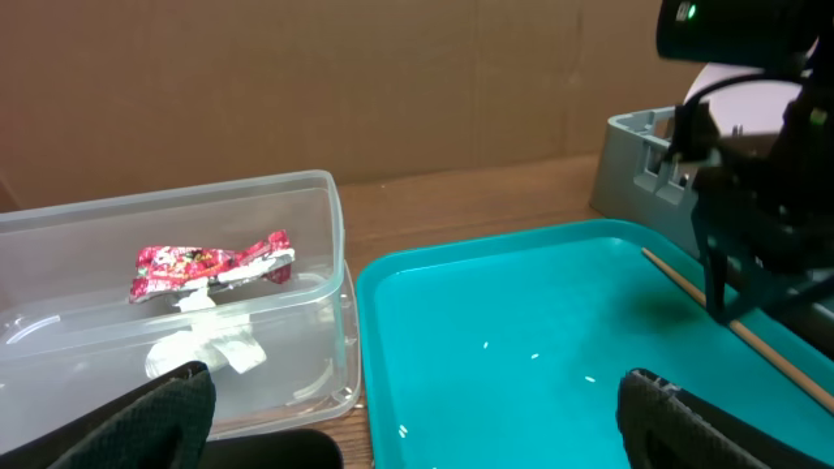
The off-center distance of the chopstick seen at (803, 382) from the gripper centerline is 26 centimetres to the right.
From the look of it, the chopstick seen at (803, 382) is 28 centimetres from the camera.
